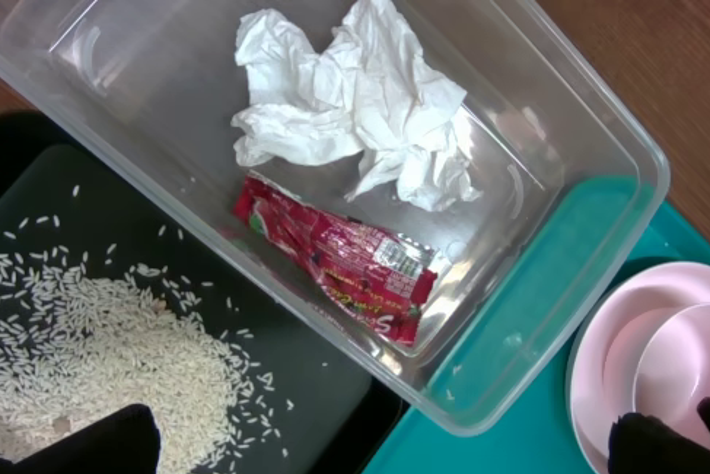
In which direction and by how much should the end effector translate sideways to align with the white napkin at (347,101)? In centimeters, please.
Left 2 centimeters
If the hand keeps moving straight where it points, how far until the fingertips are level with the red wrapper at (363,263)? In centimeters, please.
20 centimeters
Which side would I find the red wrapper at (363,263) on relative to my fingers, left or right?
Left
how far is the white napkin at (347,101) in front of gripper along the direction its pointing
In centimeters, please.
20 centimeters
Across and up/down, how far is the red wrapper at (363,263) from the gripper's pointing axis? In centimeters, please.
Left 1 centimeter and down 6 centimeters
